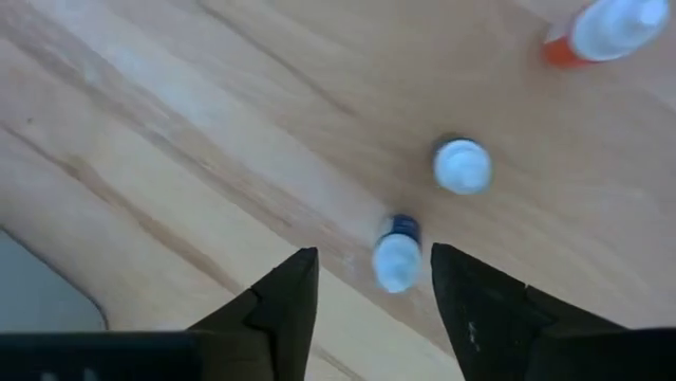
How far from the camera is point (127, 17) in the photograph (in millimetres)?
159

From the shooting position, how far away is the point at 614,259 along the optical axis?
0.14 meters

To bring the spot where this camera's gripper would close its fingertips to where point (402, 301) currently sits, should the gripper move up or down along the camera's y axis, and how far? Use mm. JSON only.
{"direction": "down", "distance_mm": 33}

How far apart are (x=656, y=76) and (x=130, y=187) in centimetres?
24.0

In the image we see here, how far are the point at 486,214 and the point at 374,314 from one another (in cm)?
7.4

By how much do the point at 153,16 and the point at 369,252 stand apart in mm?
149

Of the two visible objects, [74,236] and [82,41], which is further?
[74,236]

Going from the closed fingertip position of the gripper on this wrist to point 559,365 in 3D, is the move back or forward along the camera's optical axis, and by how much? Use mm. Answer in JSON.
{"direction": "back", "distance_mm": 56}

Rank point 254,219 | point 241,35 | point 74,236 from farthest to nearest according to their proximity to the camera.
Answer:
1. point 74,236
2. point 254,219
3. point 241,35

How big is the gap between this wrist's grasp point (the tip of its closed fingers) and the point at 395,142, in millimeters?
59

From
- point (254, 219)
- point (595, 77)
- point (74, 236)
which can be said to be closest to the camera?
point (595, 77)

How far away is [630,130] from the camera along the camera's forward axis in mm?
130

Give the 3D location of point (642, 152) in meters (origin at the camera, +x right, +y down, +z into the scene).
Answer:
(0.116, -0.016, 0.131)

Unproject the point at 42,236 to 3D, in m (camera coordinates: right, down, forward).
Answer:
(-0.181, 0.026, 0.206)

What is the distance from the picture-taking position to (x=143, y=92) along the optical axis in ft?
0.55

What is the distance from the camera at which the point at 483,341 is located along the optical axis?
0.08 metres

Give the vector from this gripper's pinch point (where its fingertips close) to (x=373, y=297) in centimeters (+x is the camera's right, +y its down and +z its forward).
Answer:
(0.6, 3.2, 6.1)

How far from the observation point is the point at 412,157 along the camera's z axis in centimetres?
14.9

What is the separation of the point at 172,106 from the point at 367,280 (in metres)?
0.13

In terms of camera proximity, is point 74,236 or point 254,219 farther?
point 74,236

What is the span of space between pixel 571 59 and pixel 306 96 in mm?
101

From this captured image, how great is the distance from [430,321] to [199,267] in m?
0.13

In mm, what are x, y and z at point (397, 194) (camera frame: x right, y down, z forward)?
(26, 0, 155)

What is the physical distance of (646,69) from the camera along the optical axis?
0.406 ft

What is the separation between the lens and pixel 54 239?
20.5 centimetres

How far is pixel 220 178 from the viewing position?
0.561ft
